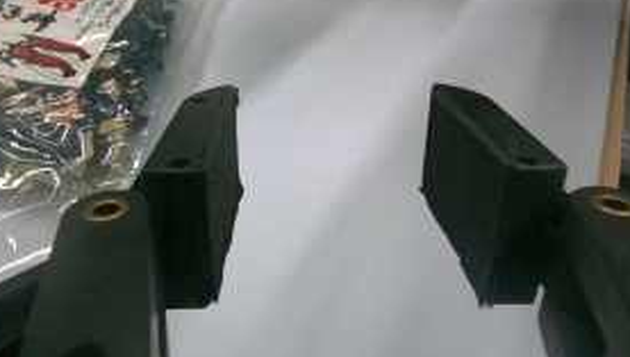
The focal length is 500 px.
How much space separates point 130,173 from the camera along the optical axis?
202mm

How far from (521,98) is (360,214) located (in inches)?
5.14

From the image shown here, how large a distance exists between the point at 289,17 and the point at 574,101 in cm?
17.8

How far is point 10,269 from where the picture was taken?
17.8cm

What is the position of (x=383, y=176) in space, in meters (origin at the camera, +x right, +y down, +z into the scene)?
(0.031, -0.001, 0.229)

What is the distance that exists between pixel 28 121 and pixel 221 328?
0.394 feet

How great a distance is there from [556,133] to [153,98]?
0.674ft

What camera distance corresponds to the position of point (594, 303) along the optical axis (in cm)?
6.5

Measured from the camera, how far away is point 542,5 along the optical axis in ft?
1.16

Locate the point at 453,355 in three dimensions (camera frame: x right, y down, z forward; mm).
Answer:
(48, 61, 176)

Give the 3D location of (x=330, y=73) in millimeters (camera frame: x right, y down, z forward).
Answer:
(9, -60, 279)

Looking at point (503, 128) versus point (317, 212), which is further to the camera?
point (317, 212)

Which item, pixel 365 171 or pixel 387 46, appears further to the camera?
pixel 387 46

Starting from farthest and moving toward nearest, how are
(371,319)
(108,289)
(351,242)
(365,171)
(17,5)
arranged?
(17,5)
(365,171)
(351,242)
(371,319)
(108,289)

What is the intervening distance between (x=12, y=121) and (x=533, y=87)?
268 millimetres

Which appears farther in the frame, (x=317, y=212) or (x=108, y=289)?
(x=317, y=212)

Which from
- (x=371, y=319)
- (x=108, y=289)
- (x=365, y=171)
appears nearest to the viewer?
(x=108, y=289)

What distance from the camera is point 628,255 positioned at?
0.216 feet

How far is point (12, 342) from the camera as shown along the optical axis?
6.4cm

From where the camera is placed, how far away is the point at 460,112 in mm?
95

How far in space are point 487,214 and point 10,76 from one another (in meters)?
0.22

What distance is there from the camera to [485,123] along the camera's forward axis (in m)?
0.09

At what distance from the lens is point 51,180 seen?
0.19 meters
